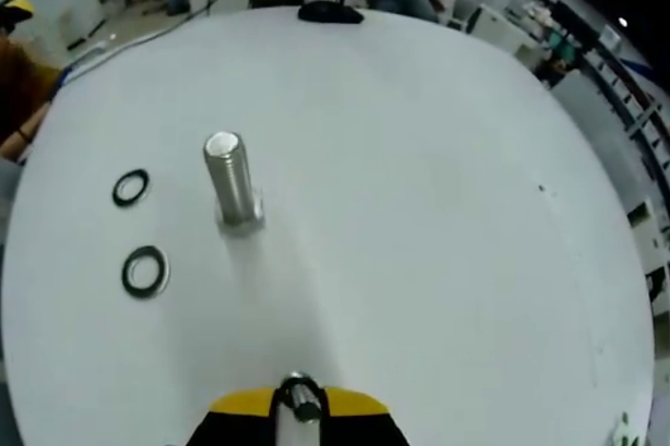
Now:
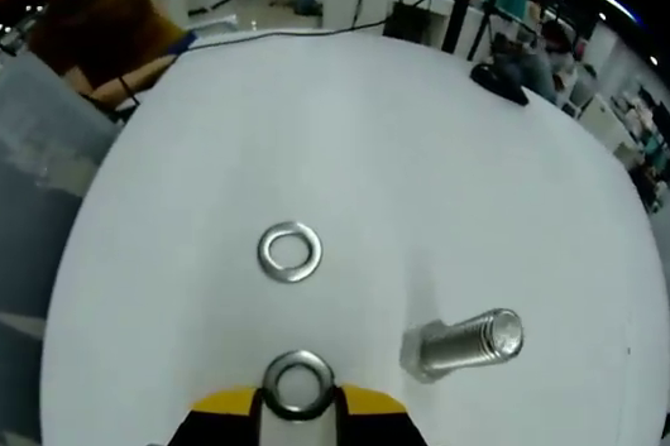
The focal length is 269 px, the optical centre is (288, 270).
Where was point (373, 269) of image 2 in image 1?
[188, 175]
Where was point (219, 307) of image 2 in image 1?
[95, 241]
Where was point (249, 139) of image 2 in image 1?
[105, 133]
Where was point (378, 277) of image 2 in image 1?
[192, 178]
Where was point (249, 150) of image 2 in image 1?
[105, 140]
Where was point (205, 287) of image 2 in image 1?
[86, 233]
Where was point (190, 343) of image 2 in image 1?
[82, 271]
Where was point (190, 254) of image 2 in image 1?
[75, 218]
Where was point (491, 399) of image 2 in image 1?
[328, 237]
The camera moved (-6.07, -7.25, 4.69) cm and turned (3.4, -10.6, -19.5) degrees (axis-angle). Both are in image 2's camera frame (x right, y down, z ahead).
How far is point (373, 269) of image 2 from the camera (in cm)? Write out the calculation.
Same point in image 1: (188, 175)
Lens distortion: too large to triangulate
Estimated depth ~ 14.3 cm
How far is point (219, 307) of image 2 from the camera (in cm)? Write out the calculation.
Same point in image 1: (95, 241)
Lens distortion: too large to triangulate
Estimated depth ~ 13.8 cm
